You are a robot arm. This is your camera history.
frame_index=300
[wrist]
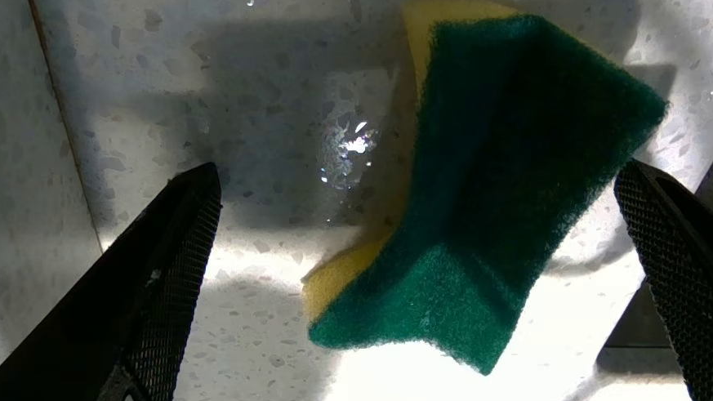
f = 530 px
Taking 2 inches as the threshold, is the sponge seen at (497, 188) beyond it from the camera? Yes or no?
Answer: yes
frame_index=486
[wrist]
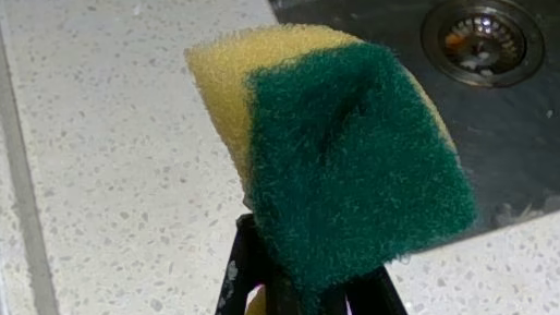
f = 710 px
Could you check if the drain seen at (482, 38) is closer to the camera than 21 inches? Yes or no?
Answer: no
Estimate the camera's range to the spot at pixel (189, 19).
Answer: approx. 16.6 inches
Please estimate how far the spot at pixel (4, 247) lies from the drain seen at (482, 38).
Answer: approx. 21.7 inches
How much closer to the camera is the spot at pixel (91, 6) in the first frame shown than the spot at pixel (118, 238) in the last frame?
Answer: 9.0 inches
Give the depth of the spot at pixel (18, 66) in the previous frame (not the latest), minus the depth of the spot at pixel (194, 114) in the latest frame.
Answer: -10.8 inches
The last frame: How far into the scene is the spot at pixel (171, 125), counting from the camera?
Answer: approx. 14.8 inches
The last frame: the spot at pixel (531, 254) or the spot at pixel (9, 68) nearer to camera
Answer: the spot at pixel (531, 254)
